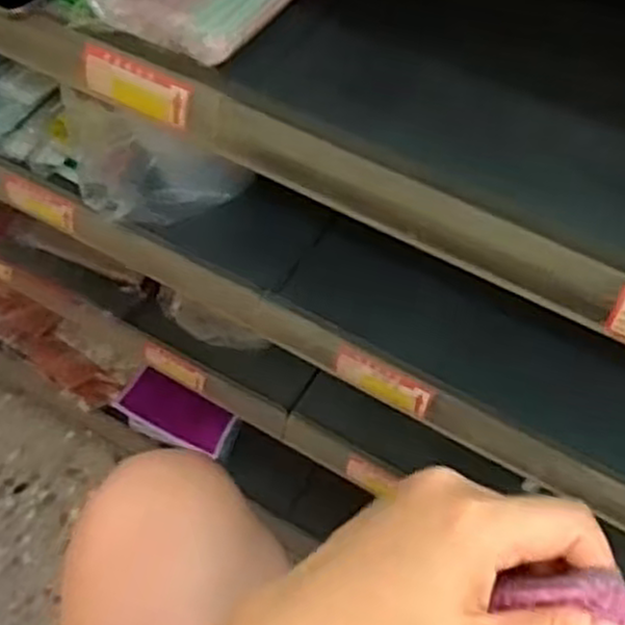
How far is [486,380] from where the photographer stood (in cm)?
76.0

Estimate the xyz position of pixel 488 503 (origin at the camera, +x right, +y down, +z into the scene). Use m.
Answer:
(0.063, 0.068, 0.284)

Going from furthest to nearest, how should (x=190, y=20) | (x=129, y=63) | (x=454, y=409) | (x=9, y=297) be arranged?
1. (x=9, y=297)
2. (x=454, y=409)
3. (x=129, y=63)
4. (x=190, y=20)

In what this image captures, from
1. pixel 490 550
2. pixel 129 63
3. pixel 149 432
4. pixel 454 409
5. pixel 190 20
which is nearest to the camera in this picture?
pixel 490 550

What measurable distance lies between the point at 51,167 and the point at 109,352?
55.3 centimetres

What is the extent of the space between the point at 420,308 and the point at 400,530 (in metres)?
0.485

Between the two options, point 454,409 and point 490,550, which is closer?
point 490,550

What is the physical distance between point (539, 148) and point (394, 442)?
502mm

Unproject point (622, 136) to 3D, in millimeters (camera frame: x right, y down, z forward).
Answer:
(213, -120, 521)

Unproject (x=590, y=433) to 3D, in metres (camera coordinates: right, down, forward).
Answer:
(0.266, 0.115, 0.747)

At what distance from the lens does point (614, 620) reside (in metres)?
0.282

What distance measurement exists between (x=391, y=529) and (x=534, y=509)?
2.06 inches

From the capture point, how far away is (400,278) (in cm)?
75.7

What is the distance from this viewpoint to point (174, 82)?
543 millimetres

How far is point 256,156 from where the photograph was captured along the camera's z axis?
53.2 centimetres

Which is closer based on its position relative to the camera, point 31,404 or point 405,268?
point 405,268

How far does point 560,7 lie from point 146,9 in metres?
0.321

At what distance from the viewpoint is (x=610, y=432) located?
741 mm

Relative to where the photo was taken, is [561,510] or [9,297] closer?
[561,510]

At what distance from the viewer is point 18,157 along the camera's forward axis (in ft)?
2.797

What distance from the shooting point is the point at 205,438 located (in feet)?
3.779

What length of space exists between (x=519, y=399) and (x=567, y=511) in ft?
1.587

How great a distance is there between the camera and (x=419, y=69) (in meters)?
0.570
